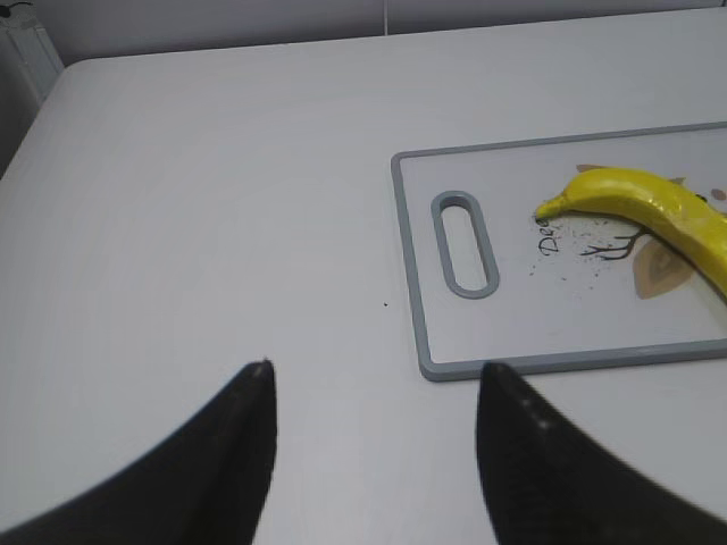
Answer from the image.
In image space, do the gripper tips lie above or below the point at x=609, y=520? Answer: above
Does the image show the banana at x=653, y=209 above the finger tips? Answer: yes
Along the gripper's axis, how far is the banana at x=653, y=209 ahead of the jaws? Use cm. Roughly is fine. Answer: 30 centimetres
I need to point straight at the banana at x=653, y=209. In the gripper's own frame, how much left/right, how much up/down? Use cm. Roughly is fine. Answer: 21 centimetres to the right, then 4 centimetres down
